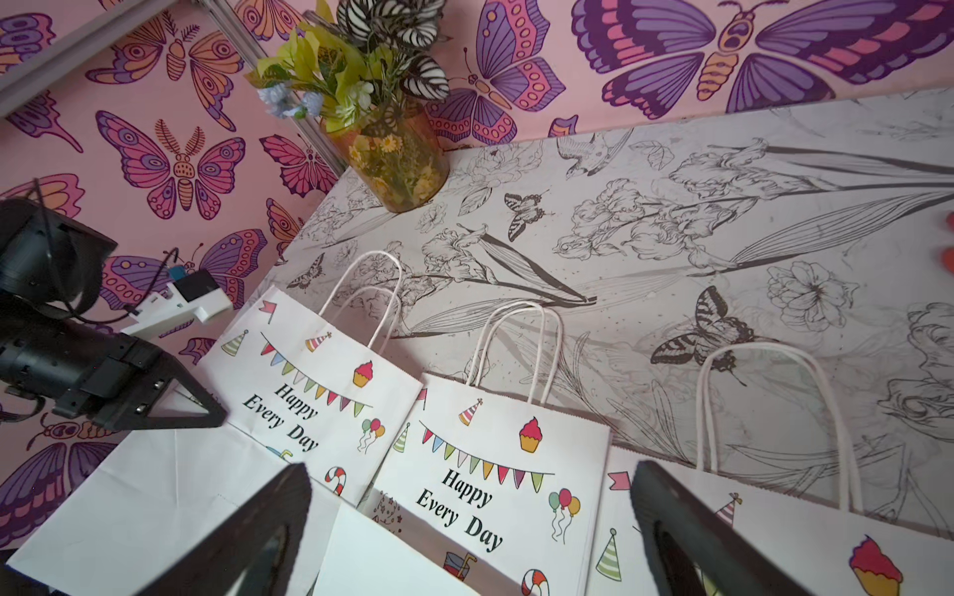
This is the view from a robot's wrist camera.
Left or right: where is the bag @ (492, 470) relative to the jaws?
Right
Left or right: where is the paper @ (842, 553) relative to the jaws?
Right
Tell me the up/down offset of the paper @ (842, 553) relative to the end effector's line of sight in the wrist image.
Down: 12.8 cm
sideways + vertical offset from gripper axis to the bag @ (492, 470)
Right: 1.9 cm, down: 17.8 cm
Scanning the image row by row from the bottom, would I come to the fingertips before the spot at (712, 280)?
Yes
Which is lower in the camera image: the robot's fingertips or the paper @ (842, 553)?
The paper @ (842, 553)
